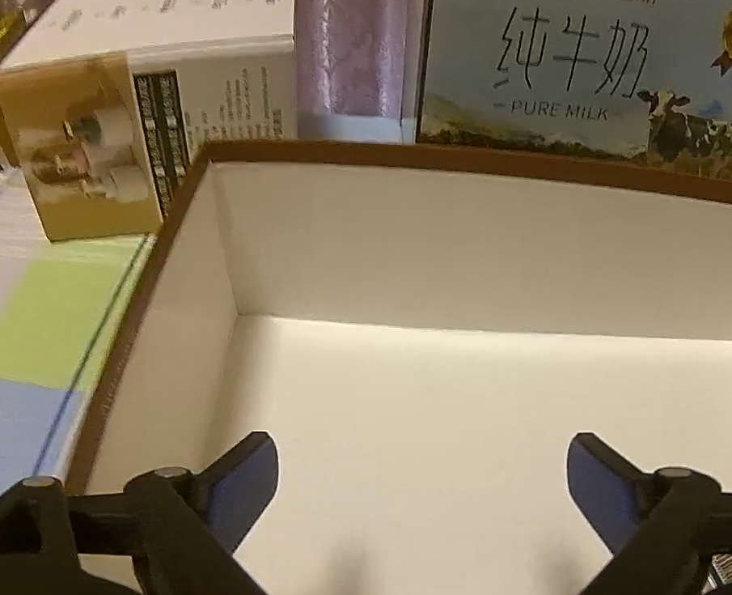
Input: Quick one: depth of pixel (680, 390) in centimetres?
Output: I'd estimate 31.0 centimetres.
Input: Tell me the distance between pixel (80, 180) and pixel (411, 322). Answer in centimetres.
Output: Looks like 22.4 centimetres.
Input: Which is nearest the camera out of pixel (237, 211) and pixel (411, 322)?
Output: Pixel (237, 211) is nearer the lens.
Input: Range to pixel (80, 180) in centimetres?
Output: Roughly 34.7 centimetres from the viewpoint.
